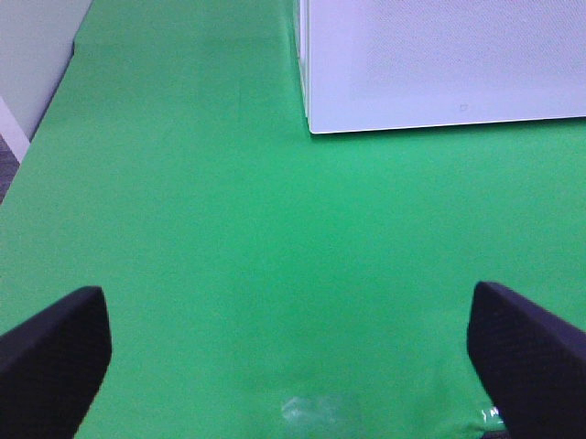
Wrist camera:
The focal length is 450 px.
(1) Next: the spot at (x=366, y=296) or the spot at (x=209, y=150), which is closer to the camera?
Solution: spot at (x=366, y=296)
(2) What is the depth value of the spot at (x=274, y=352), in cm? Just the number.
Solution: 37.6
(3) Checking: how far is the spot at (x=181, y=91) from my camera right now, in cm? Just the number.
Solution: 63.6
(4) Find the depth of the spot at (x=266, y=278). Use cm. Just the number.
Solution: 42.3
(5) What is the Euclidean distance between the spot at (x=274, y=352) and the spot at (x=266, y=278), in cm? Just the number.
Solution: 7.2
(6) What distance is there between the spot at (x=366, y=296) and the spot at (x=134, y=69), in cm? Just the number.
Solution: 49.4
